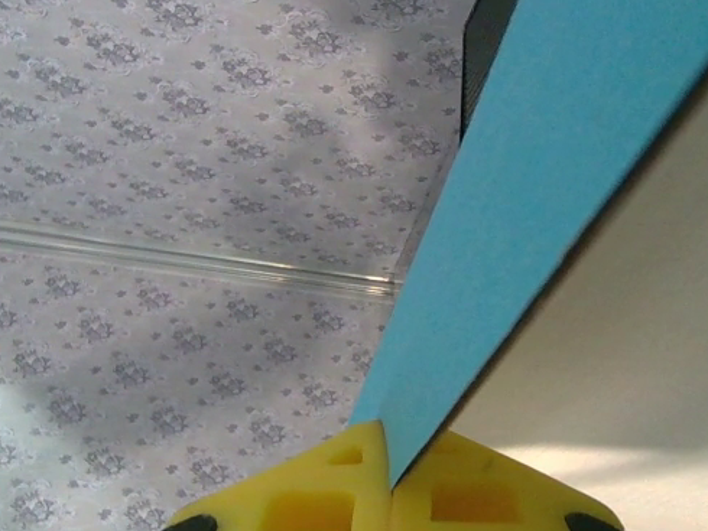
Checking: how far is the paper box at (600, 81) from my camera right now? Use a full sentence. The paper box at (600, 81) sits 3.9cm from the camera.
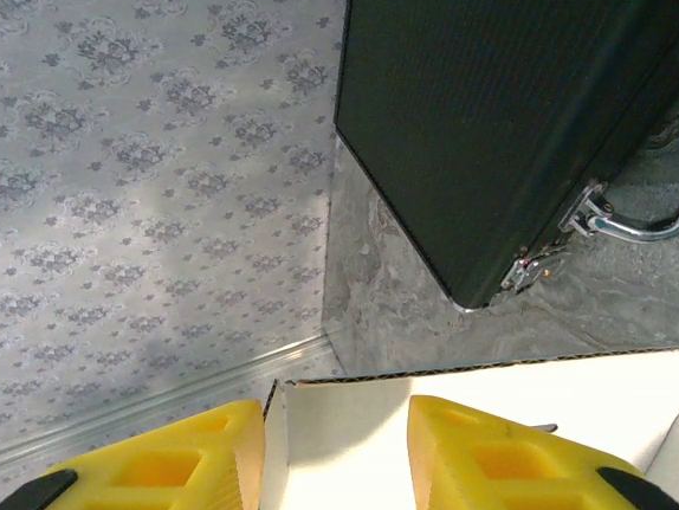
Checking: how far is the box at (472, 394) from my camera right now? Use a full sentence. The box at (472, 394) sits 12.4cm from the camera.
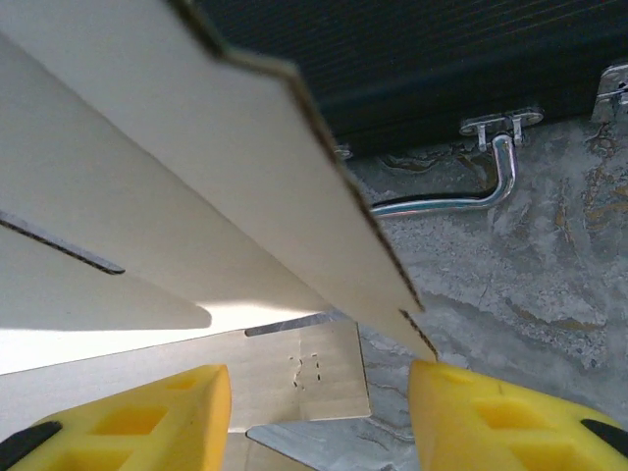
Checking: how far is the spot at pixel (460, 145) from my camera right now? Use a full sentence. The spot at pixel (460, 145) sits 21.7cm from the camera.
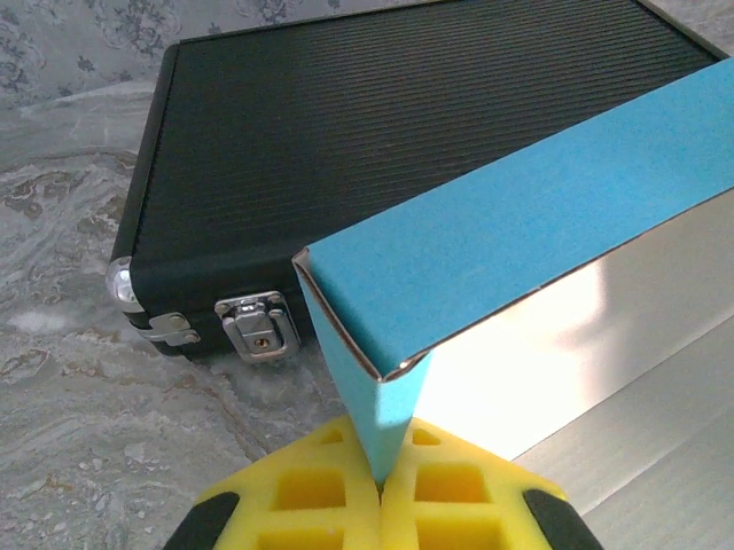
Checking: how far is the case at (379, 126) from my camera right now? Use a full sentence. The case at (379, 126) sits 20.7cm from the camera.
